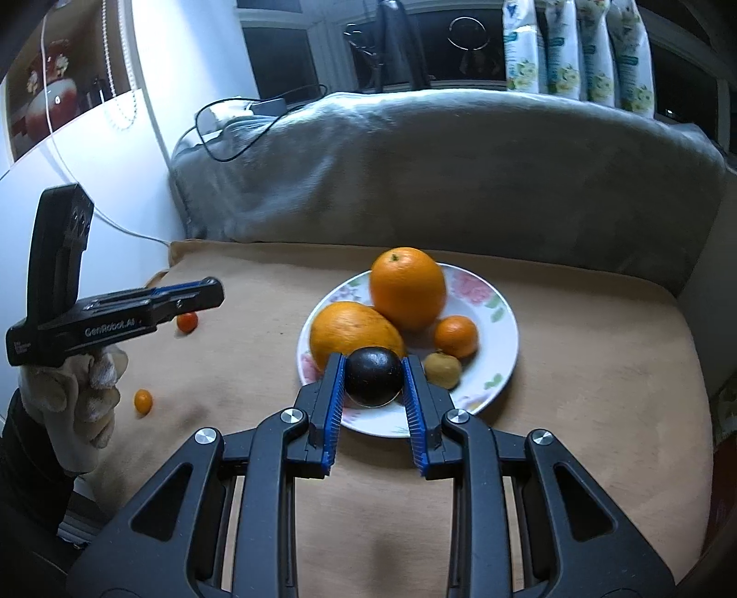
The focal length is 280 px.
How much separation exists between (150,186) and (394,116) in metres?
0.488

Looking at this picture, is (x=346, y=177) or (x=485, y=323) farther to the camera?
(x=346, y=177)

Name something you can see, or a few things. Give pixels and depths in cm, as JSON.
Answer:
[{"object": "small mandarin", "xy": [455, 336], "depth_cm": 20.7}, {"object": "small yellow fruit", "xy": [441, 369], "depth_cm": 19.6}, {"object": "small orange fruit", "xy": [143, 401], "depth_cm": 22.5}, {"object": "plate", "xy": [499, 340], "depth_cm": 20.4}]

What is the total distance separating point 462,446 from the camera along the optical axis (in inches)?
2.61

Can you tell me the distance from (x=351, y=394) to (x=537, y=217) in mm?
245

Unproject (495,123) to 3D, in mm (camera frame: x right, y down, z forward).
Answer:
(110, -149, 201)

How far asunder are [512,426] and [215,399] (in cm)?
26.5

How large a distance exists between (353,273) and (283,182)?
0.483 ft

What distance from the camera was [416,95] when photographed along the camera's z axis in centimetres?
22.4

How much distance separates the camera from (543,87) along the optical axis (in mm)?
266

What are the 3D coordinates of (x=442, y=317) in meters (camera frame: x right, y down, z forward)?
(0.066, 0.024, 0.255)

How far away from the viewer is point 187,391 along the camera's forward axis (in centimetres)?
24.8

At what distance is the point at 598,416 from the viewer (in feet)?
0.493

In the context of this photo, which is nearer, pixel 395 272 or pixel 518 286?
pixel 395 272

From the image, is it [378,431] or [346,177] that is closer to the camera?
[378,431]

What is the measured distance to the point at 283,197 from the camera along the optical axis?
13.26 inches

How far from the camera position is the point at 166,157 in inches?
16.37

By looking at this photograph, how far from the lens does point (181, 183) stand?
43.4 cm
